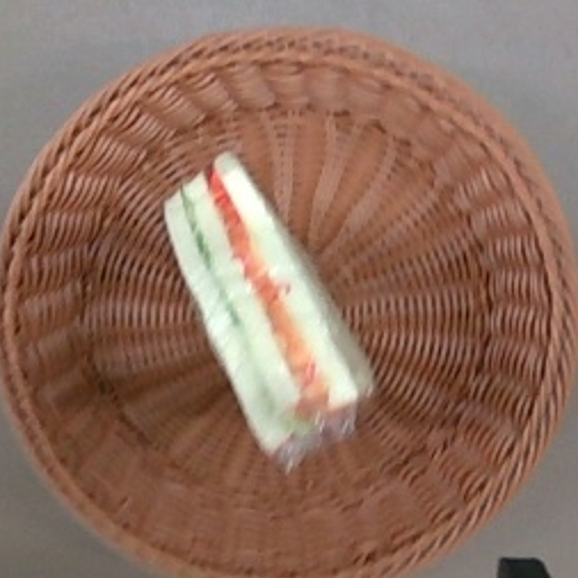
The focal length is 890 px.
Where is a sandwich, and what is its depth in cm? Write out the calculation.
Pixel: (261, 311)
Edges: (209, 339), (313, 277)
Span in pixels = √((313 - 209)² + (339 - 277)²) = 121 px
Physical span ≈ 5.4 cm
Depth = focal length × physical span / span in pixels = 890 × 5.4 / 121 = 39.7 cm
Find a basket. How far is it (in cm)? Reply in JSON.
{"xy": [485, 414], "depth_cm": 47.7}
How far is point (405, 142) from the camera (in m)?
0.464
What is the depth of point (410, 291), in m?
0.478
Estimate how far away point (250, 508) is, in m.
0.498
